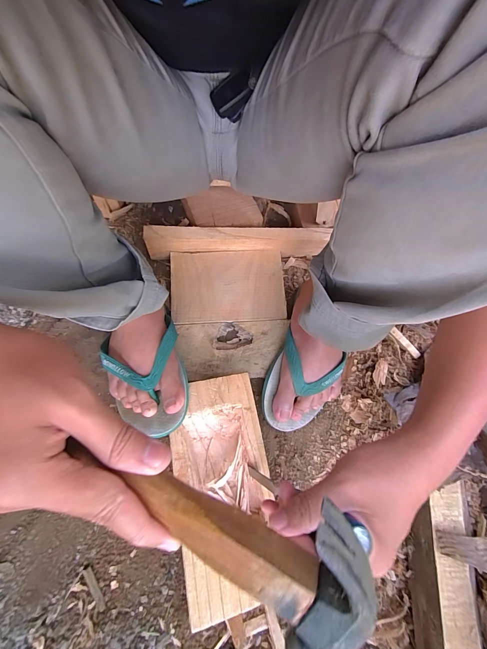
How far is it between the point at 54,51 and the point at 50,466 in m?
0.205

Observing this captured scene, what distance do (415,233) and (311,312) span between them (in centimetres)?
18.0

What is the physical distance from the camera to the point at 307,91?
180mm

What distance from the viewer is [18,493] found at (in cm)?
12.8

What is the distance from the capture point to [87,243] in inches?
9.73

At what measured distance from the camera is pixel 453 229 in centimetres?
13.4

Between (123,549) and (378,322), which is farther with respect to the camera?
(123,549)

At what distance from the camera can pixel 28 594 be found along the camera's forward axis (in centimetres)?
34.5

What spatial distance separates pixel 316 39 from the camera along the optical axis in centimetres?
15.7

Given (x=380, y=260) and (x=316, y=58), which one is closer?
(x=316, y=58)

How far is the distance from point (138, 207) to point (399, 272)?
0.507m

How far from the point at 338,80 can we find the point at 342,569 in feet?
0.734

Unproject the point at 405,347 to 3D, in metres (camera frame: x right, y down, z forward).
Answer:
(0.252, 0.036, 0.461)

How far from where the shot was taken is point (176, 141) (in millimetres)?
291

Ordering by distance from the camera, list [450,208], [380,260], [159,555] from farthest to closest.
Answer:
[159,555], [380,260], [450,208]

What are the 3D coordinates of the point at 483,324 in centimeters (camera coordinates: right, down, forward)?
(18.9, 0.0, 23.4)

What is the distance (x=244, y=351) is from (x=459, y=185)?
14.86 inches

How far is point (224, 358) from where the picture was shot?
0.467 metres

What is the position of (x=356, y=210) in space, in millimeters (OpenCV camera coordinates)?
(69, -69, 181)

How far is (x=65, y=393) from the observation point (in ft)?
0.492

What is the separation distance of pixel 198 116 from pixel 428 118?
27.4 centimetres

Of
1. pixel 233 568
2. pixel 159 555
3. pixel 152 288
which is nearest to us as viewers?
pixel 233 568
